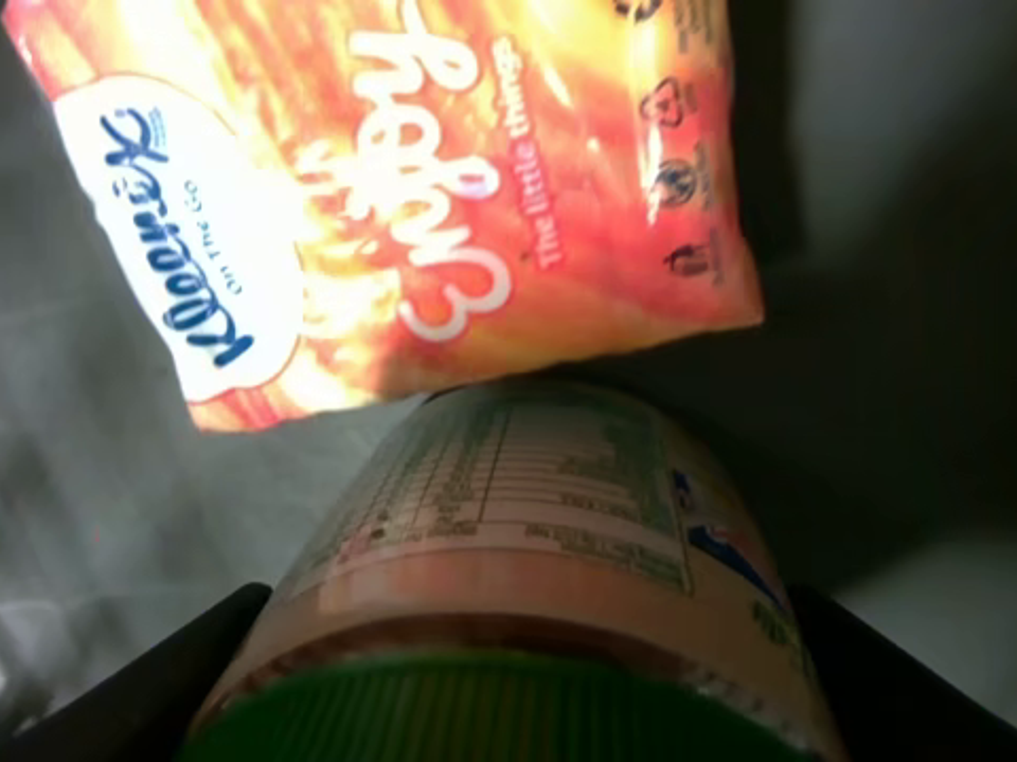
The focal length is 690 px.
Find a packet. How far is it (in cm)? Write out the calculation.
Position in the image: (409, 187)
Edges: (98, 215), (736, 215)
Size in pixels = 736 - 98 = 638 px
True size: about 7.1 cm
Distance from the camera = focal length * true size / size in pixels = 690 * 7.1 / 638 = 7.7 cm
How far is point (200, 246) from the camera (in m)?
0.078
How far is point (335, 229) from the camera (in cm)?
7.6
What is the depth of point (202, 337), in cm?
8.2
